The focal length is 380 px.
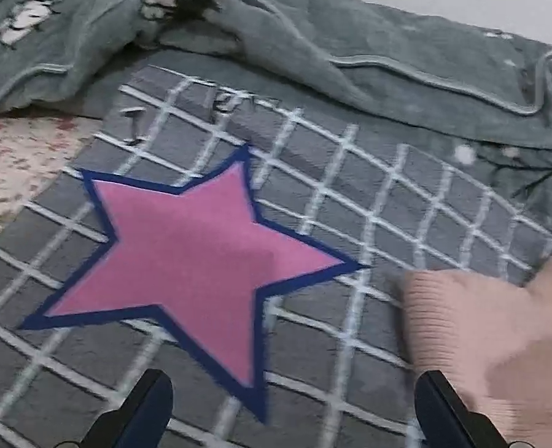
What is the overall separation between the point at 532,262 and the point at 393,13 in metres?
0.317

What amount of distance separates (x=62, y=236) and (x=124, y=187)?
5.4cm

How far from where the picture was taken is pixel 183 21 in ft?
0.960

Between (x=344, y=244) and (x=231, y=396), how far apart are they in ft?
0.417

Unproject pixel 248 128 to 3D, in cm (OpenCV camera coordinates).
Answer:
(-2.0, -6.9, 26.5)

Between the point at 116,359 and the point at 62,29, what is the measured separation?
1.160 feet

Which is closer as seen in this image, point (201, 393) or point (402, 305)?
point (201, 393)

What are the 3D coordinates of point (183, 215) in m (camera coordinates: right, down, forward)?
(-0.055, -0.006, 0.222)

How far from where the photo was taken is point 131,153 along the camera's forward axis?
0.831 ft

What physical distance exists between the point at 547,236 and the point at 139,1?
16.23 inches

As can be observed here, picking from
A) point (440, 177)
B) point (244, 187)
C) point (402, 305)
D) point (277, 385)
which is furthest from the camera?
point (440, 177)

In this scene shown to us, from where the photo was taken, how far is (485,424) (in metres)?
0.073

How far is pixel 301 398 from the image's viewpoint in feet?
0.486

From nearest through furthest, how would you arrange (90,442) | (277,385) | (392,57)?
(90,442) < (277,385) < (392,57)

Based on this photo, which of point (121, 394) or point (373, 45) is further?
point (373, 45)

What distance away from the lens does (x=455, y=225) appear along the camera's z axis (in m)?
0.279

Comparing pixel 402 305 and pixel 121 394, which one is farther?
pixel 402 305

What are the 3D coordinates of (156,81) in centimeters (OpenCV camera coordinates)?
(-9.1, -11.0, 26.4)

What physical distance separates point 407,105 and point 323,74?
0.076 m

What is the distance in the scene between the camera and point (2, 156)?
0.267m

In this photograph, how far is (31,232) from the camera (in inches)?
7.45

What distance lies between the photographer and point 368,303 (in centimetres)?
20.3

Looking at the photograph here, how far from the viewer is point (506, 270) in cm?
27.8
